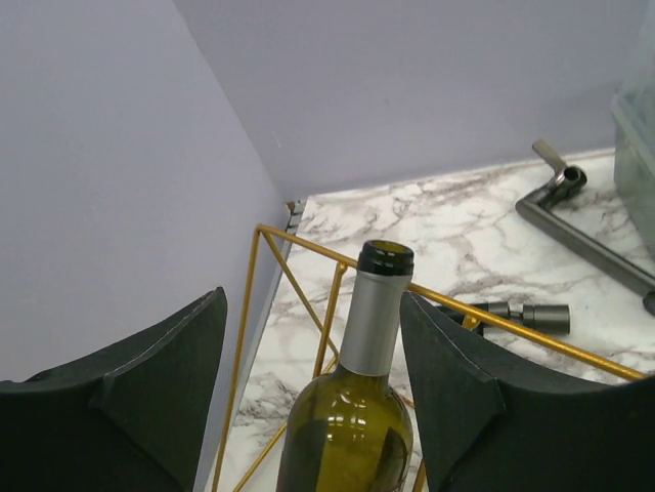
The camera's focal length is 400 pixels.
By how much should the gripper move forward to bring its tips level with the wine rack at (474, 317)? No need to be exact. 0.02 m.
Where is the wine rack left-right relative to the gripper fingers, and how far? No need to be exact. 0.08 m to the right.
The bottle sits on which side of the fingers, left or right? Right.
